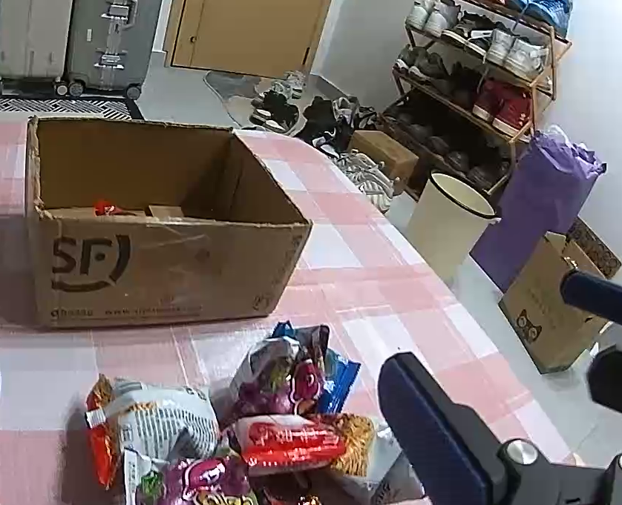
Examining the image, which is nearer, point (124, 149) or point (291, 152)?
point (124, 149)

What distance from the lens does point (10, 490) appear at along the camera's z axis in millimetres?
216

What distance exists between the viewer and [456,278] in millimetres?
1797

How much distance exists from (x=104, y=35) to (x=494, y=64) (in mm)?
1649

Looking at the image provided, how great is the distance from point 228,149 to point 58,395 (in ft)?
0.985

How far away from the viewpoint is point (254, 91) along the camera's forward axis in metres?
2.634

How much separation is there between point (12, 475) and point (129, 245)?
7.13 inches

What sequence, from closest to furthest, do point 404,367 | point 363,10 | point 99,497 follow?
point 404,367, point 99,497, point 363,10

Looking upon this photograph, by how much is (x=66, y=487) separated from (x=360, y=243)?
0.441m

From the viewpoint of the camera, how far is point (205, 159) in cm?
46.8

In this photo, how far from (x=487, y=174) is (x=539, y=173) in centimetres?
30.8

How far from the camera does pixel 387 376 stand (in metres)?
0.117

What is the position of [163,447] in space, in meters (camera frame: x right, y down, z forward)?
(-0.079, 0.115, 0.240)

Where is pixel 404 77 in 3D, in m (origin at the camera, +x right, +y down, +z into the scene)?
(0.512, -0.861, 2.194)

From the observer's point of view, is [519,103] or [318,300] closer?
[318,300]

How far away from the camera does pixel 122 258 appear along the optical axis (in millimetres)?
306

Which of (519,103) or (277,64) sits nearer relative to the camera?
(519,103)

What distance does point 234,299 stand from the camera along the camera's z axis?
1.296 ft

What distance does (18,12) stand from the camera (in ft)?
4.531

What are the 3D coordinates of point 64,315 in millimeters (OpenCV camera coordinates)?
(-188, 52, 318)

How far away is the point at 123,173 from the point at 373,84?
2671 mm

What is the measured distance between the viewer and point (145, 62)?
1.847 meters

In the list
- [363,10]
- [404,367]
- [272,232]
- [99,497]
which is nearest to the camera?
[404,367]
